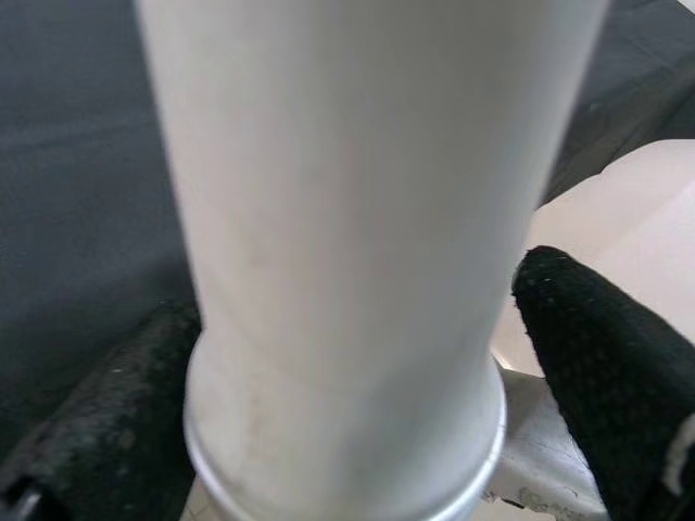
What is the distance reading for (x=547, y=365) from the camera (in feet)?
0.267

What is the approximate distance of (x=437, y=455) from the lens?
6.2 cm

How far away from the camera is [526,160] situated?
5.1 centimetres

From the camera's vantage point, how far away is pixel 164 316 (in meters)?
0.080

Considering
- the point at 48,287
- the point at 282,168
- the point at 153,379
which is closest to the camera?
the point at 282,168

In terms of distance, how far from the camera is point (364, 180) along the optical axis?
0.046 metres

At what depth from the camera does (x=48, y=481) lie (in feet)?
0.172

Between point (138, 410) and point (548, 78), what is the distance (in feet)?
0.222

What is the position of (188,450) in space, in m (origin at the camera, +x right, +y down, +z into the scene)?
(-0.026, 0.031, 0.072)

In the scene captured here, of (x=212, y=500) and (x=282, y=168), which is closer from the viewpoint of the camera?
(x=282, y=168)

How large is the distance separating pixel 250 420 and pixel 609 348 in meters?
0.055

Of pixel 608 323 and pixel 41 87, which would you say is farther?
pixel 41 87

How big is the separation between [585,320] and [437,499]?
3.7cm

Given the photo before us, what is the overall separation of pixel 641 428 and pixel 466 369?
1.00 inches

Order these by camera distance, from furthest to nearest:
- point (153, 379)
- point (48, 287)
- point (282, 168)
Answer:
point (48, 287)
point (153, 379)
point (282, 168)

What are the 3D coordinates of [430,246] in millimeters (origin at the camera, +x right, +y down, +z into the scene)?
(9, -2, 50)

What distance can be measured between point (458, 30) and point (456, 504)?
0.062 metres

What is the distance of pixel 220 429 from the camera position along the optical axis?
0.218ft

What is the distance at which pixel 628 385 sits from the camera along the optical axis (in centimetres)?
6.3

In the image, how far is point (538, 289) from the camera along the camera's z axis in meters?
0.085

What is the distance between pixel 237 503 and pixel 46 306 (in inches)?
2.79

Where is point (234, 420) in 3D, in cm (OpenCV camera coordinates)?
(-1.7, 2.3, 6.4)

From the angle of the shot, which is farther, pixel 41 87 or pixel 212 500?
pixel 41 87
